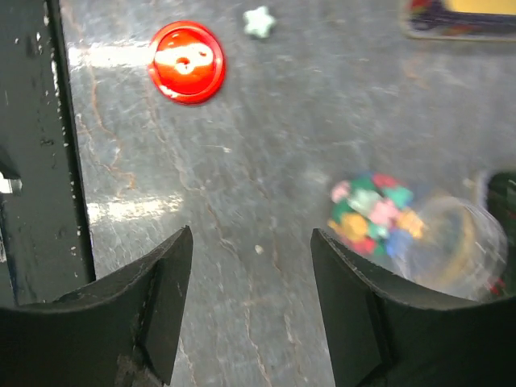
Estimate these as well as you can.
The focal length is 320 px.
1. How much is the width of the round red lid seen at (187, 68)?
approx. 6.0 cm
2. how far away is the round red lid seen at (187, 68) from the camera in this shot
approx. 25.7 cm
